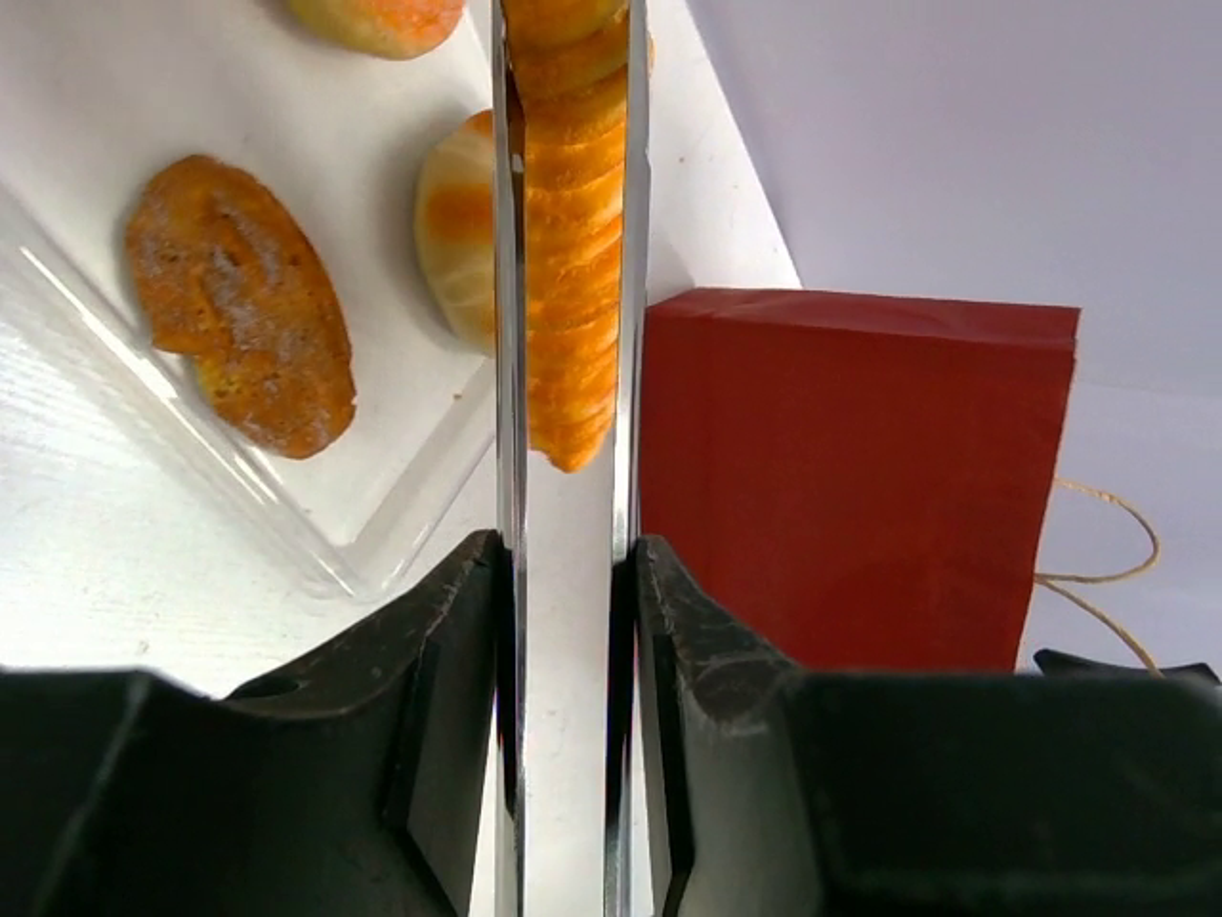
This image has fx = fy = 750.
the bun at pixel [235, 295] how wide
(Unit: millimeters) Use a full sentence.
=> A grasp on the bun at pixel [235, 295] requires a jaw opening of about 54 millimeters.
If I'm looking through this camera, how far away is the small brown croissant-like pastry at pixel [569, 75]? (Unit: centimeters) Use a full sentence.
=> The small brown croissant-like pastry at pixel [569, 75] appears at a camera distance of 11.5 centimeters.
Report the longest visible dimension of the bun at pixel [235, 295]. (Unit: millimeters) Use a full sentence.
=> Taking its longest dimension, the bun at pixel [235, 295] measures about 102 millimeters.
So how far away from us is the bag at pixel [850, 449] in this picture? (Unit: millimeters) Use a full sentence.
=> From where the picture was taken, the bag at pixel [850, 449] is about 459 millimeters away.
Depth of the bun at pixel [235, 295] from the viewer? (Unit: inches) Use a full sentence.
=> In this image, the depth of the bun at pixel [235, 295] is roughly 9.1 inches.
